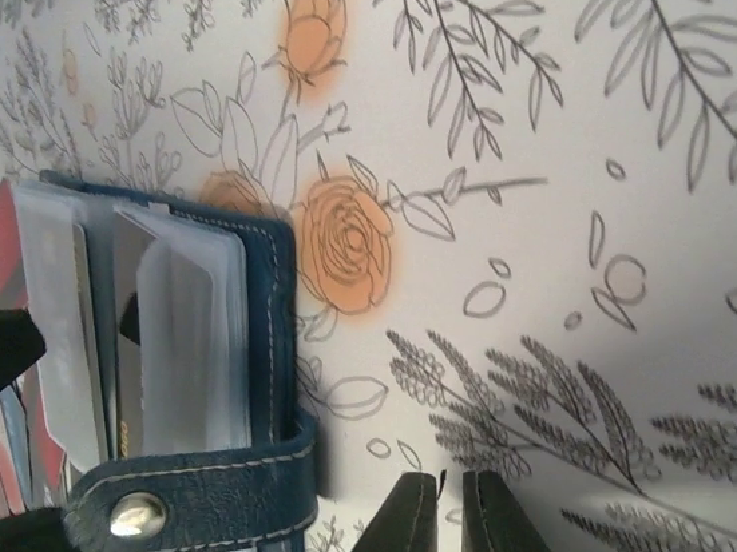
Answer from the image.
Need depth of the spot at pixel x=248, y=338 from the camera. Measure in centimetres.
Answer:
12.4 cm
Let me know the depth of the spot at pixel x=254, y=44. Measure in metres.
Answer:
0.123 m
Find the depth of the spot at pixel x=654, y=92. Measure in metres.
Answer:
0.064 m
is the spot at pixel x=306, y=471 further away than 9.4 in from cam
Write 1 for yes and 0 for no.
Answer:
0
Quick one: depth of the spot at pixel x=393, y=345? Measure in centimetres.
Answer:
10.4 cm
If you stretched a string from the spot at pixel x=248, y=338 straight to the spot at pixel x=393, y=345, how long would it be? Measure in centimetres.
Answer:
3.5 cm
